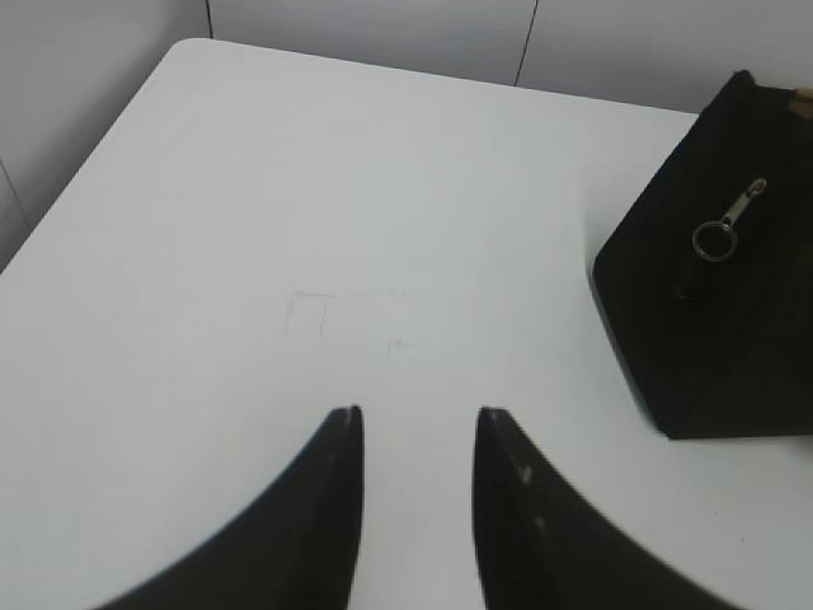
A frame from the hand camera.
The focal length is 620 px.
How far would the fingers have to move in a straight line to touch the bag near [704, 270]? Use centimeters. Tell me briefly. About 32.3 cm straight-line.
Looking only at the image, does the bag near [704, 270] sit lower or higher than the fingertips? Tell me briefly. The bag near [704, 270] is higher in the image.
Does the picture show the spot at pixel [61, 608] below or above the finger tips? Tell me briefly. The spot at pixel [61, 608] appears below the finger tips in the picture.
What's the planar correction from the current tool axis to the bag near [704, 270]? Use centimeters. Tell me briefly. It's 17.7 cm right and 5.3 cm down.
